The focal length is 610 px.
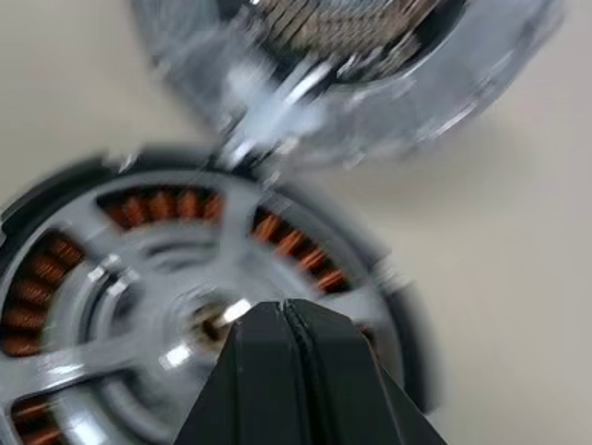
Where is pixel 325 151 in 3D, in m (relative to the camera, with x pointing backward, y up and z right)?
(-0.145, 0.016, 0.006)

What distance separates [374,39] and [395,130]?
21mm

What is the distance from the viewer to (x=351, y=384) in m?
0.070

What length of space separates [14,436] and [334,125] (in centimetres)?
9.4

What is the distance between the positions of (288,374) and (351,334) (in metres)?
0.012

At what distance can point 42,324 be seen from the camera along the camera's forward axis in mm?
102

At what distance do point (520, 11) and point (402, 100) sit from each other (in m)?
0.030

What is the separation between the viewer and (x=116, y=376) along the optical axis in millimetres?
102

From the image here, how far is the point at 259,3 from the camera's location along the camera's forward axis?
0.133 meters

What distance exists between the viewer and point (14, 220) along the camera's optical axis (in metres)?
0.108

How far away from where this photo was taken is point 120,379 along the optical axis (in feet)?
0.334

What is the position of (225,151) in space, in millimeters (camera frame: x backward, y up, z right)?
(-139, 16, -16)

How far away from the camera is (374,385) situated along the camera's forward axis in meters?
0.070

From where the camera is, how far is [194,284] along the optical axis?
0.115 m

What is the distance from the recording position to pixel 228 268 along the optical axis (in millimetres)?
120

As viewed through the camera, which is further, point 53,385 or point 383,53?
point 383,53

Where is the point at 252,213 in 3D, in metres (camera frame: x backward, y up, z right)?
(-0.128, 0.002, -0.009)

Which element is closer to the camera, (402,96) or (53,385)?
(53,385)

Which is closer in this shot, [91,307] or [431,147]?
[91,307]
